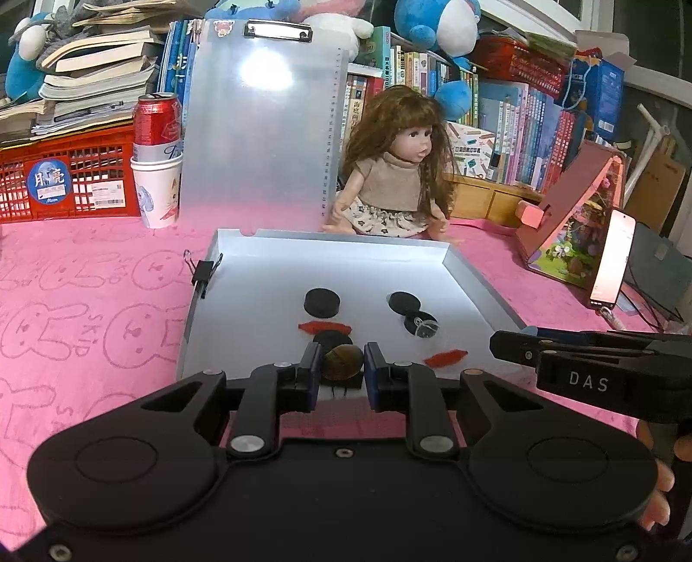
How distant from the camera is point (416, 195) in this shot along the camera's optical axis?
0.471m

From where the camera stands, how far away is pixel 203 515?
0.125 ft

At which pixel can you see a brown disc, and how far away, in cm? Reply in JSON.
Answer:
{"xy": [344, 362], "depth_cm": 15.2}

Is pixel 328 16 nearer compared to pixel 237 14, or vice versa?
pixel 237 14

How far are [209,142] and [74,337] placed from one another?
30.4 cm

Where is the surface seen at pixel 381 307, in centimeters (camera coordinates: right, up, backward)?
(3.8, -3.5, -32.4)

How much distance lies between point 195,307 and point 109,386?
10.0cm

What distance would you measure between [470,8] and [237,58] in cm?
47.1

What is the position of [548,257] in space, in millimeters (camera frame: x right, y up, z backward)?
(342, 26, -463)

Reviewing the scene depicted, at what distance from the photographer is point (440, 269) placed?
414 mm

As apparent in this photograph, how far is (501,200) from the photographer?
1.947 ft

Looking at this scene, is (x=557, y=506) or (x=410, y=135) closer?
(x=557, y=506)

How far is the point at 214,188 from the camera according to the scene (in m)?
0.405

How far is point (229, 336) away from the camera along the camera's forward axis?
251 millimetres

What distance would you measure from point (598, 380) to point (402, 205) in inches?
15.87

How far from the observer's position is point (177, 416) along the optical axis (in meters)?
0.064

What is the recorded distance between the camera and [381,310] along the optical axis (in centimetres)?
31.9

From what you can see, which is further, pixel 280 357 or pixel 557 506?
pixel 280 357
